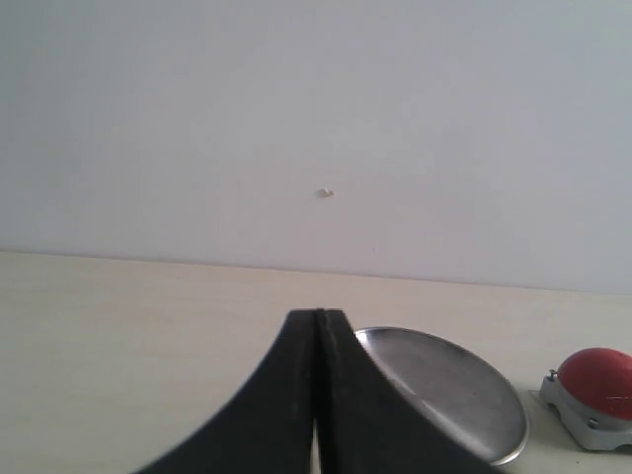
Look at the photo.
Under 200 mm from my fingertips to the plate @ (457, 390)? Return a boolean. false
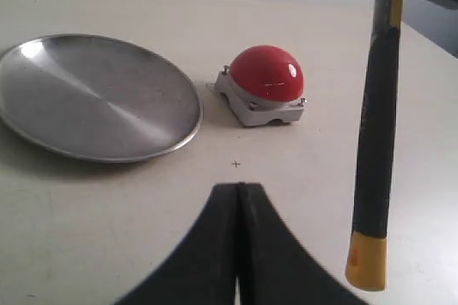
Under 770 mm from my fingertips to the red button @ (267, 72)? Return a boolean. true
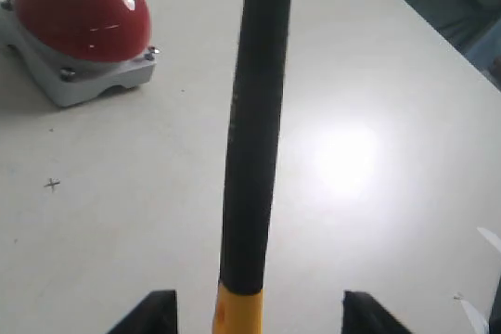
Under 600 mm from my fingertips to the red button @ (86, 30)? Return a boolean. true
